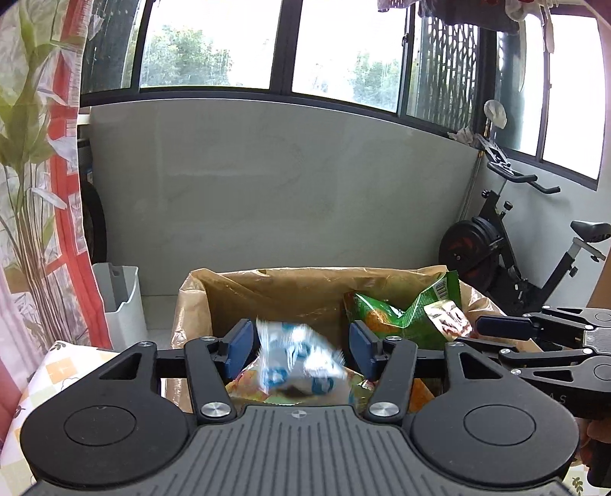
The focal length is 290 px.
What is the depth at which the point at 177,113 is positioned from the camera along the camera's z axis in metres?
1.044

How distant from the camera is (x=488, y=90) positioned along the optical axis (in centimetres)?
145.4

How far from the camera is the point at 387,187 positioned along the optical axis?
1497 mm

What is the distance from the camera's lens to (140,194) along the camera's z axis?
3.731 ft

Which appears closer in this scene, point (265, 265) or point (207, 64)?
point (207, 64)

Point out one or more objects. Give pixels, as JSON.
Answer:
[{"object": "blue-and-white packet", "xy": [298, 357]}, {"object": "green bag", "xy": [405, 309]}]

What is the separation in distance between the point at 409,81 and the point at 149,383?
1841mm

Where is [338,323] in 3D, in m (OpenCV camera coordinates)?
(0.043, 0.070, 0.305)

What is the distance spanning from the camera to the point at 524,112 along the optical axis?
1.255m

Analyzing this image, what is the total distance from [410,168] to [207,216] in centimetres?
112.7

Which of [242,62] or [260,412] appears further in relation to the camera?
[242,62]

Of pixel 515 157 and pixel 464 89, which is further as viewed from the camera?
pixel 464 89

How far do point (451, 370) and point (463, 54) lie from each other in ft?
7.663

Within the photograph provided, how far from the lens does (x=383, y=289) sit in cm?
31.0

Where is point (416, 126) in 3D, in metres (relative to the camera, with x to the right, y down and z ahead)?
(0.697, -0.785, 1.464)

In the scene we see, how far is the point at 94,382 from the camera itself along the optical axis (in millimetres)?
61

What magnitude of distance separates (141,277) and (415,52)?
2.081 m

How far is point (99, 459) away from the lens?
0.037 metres
